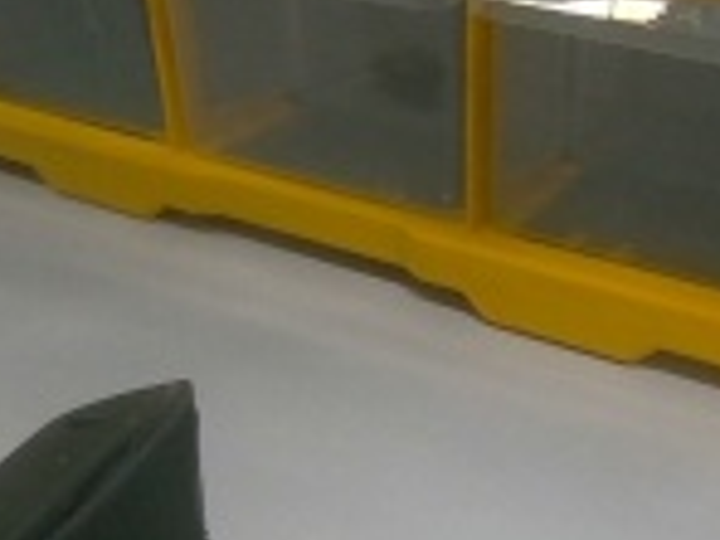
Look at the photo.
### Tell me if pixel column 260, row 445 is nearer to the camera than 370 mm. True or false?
True

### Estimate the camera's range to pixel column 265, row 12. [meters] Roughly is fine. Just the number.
0.35

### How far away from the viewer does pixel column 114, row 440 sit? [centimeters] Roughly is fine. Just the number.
8

